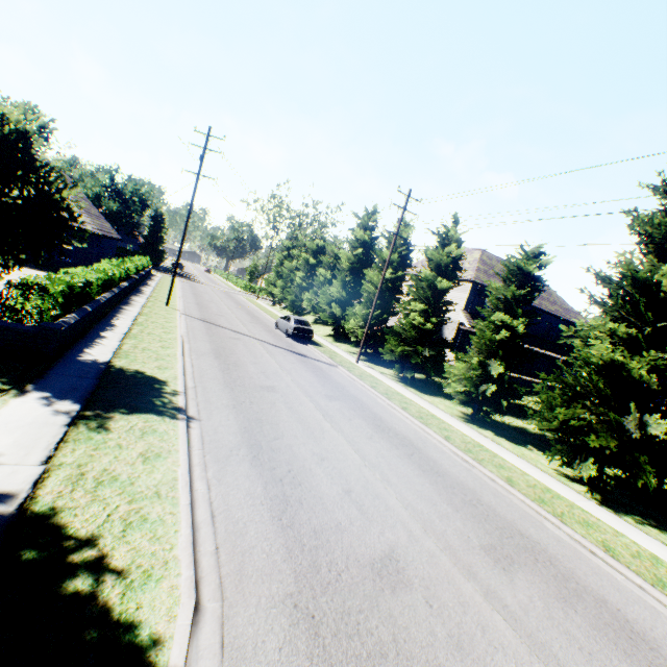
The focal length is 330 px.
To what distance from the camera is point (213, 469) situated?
6617 millimetres

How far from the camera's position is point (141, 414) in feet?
25.1

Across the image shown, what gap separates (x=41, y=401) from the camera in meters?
6.98

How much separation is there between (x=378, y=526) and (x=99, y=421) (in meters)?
6.01

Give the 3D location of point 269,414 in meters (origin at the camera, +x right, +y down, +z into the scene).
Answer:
(-1.94, 2.44, 10.09)

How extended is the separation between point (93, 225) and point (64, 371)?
22050 millimetres

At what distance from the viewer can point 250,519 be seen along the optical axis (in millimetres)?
5574

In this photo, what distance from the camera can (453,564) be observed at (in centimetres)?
593

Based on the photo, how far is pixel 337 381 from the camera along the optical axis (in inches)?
650

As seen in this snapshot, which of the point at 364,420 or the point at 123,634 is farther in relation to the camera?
the point at 364,420

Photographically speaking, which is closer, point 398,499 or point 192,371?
point 398,499

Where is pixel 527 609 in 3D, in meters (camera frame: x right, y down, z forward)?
(3.15, 4.47, 5.40)

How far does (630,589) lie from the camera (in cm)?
678

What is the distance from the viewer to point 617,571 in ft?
23.9

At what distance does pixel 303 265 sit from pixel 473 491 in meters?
33.9

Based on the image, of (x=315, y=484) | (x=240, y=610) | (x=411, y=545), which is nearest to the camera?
(x=240, y=610)

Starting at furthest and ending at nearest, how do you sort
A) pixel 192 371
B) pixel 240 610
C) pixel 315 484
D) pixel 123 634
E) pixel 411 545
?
1. pixel 192 371
2. pixel 315 484
3. pixel 411 545
4. pixel 240 610
5. pixel 123 634

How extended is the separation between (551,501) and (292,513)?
26.5 feet

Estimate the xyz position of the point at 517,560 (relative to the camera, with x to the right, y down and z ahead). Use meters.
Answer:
(3.65, 4.49, 6.61)

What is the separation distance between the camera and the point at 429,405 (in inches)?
663

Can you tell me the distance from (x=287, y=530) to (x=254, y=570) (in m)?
0.97

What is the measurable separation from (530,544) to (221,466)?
22.7 ft

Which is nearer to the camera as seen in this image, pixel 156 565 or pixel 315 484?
pixel 156 565
